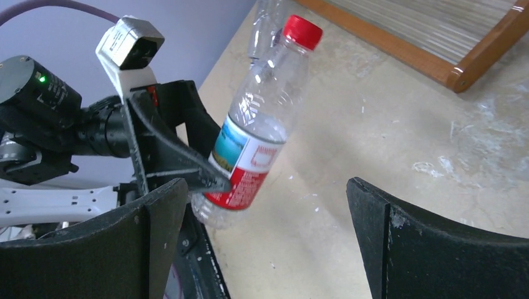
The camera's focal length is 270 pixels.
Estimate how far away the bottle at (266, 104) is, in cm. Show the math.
Real size: about 21.6 cm
Edge pixels: (213, 226), (305, 19)
Size in the image = sqrt((305 - 213)^2 + (226 - 19)^2) = 227 px
Depth = focal length * real size / size in the image = 270 * 21.6 / 227 = 25.7 cm
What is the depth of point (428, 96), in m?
0.32
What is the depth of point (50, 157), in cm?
29.1
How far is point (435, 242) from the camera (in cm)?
7.0
